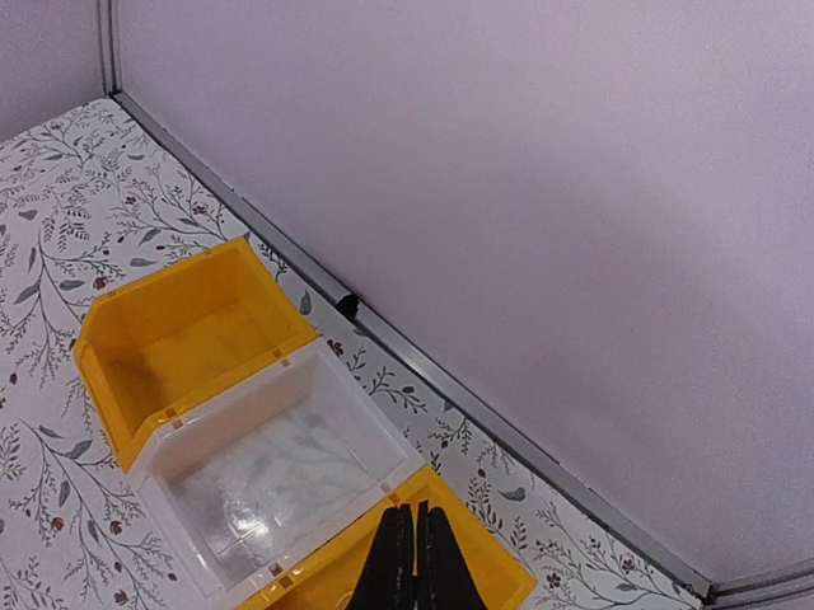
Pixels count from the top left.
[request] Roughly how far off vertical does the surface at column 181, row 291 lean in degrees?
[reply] 1 deg
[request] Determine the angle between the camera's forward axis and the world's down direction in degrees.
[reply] 40 deg
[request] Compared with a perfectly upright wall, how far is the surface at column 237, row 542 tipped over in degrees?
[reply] 89 deg
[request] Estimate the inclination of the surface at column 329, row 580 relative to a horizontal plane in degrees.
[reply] 0 deg
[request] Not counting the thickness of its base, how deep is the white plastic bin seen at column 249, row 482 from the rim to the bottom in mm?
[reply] 76 millimeters
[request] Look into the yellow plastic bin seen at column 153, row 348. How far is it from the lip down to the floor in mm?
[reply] 76 millimeters
